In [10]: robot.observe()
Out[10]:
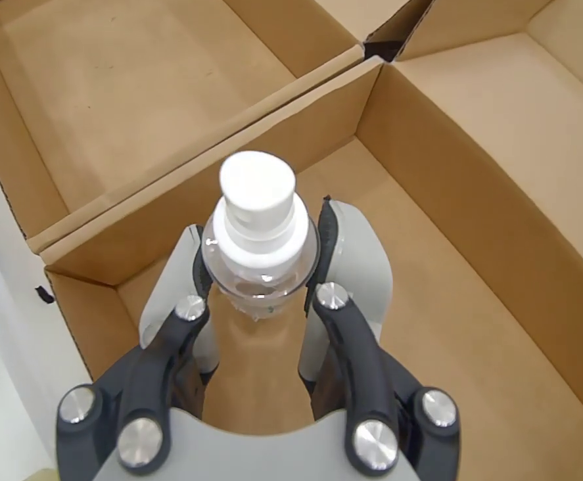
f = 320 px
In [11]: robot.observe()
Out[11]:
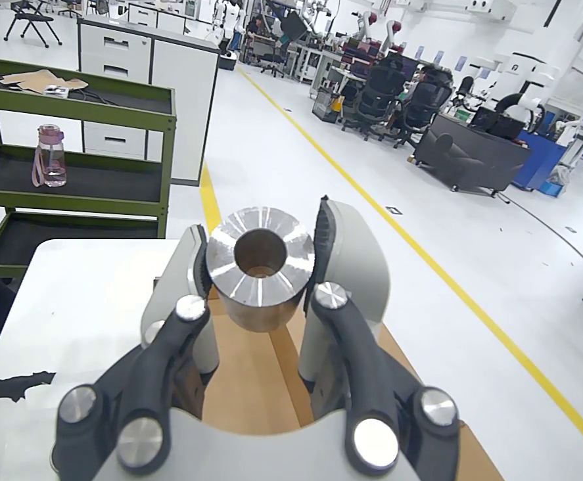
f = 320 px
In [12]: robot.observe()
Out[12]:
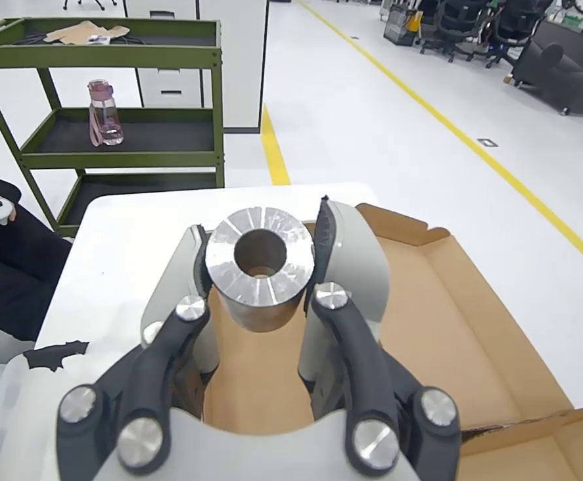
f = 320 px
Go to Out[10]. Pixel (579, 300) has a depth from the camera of 16.2 centimetres.
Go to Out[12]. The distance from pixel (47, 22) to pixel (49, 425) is 116.6 centimetres.
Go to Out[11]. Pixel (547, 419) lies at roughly 134.5 centimetres from the camera.
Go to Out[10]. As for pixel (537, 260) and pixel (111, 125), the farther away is pixel (111, 125).
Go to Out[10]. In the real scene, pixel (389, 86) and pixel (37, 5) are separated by 33.2 centimetres, point to point.
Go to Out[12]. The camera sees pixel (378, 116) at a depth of 216.8 centimetres.
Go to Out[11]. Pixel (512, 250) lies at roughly 253.5 centimetres from the camera.
